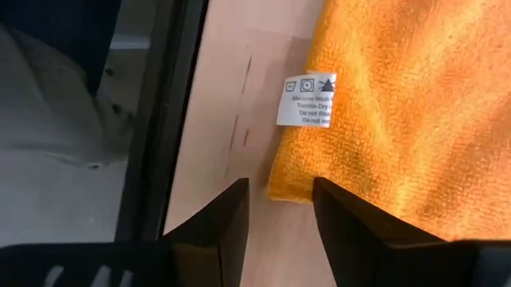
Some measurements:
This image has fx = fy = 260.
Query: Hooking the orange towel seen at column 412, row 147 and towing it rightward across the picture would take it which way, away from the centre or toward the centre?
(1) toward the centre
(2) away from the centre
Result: (2) away from the centre
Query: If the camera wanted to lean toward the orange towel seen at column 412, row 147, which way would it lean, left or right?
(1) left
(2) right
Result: (2) right
